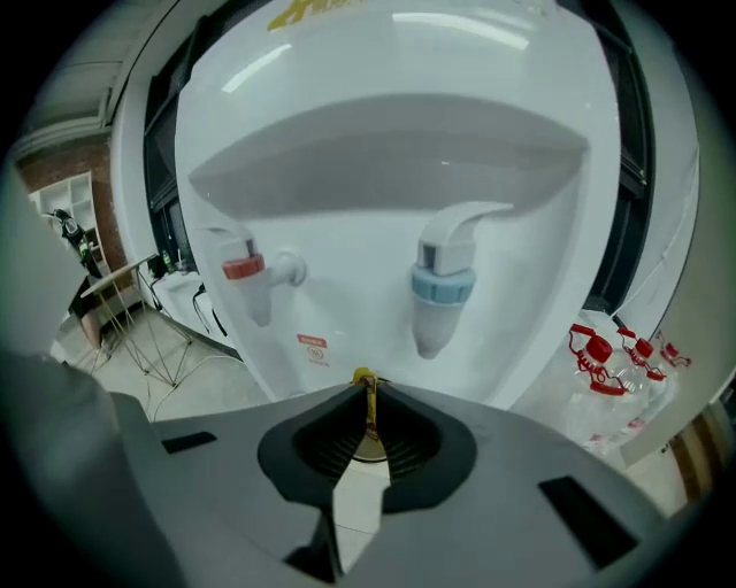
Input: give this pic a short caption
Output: gripper facing a white water dispenser
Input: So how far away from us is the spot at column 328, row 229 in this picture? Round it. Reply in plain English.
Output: I'd estimate 0.12 metres.
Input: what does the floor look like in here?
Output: pale and light-coloured
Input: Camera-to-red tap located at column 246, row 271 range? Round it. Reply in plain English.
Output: 0.09 metres, roughly.
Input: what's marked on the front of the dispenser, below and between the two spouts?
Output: a small red and white label
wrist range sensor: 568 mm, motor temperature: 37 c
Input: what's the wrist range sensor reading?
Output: the wrist range sensor reads 568 mm.
